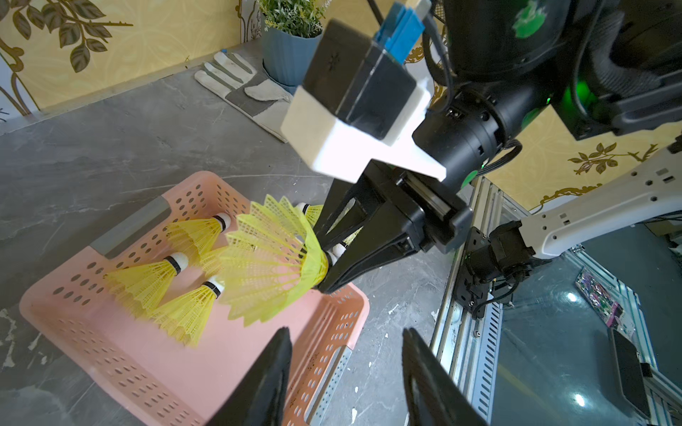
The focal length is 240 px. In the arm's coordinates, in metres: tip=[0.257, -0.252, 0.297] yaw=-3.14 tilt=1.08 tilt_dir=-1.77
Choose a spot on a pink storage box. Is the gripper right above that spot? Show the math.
Pink storage box: at (171, 382)
Spot straight below the gripper: (268, 362)
Error right in the picture ≈ -0.108 m
Error up in the picture ≈ -0.020 m
Picture right, in the arm's axes = (cos(yaw), sin(yaw)) = (cos(-3.14), sin(-3.14)) = (-1.000, -0.002)
Picture up, in the arm's axes = (-sin(yaw), cos(yaw)) = (0.002, -1.000)
Move = error right * picture right + error up * picture up = -0.108 * (-1.000, -0.002) + (-0.020) * (0.002, -1.000) = (0.108, 0.020) m
Target = tip + move = (0.257, -0.252) + (0.108, 0.020) = (0.365, -0.232) m
Distance to move = sqrt(0.108^2 + 0.020^2) = 0.110 m
Lined up (within 0.02 m)? 0.110 >= 0.02, so no
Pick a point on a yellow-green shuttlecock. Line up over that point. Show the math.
Yellow-green shuttlecock: at (193, 235)
Spot straight below the gripper: (268, 362)
Error right in the picture ≈ -0.124 m
Error up in the picture ≈ 0.129 m
Picture right, in the arm's axes = (cos(yaw), sin(yaw)) = (cos(-3.14), sin(-3.14)) = (-1.000, -0.002)
Picture up, in the arm's axes = (-sin(yaw), cos(yaw)) = (0.002, -1.000)
Move = error right * picture right + error up * picture up = -0.124 * (-1.000, -0.002) + 0.129 * (0.002, -1.000) = (0.124, -0.129) m
Target = tip + move = (0.257, -0.252) + (0.124, -0.129) = (0.381, -0.381) m
Distance to move = sqrt(0.124^2 + (-0.129)^2) = 0.179 m
Lined up already (within 0.02 m)? 0.179 >= 0.02, so no
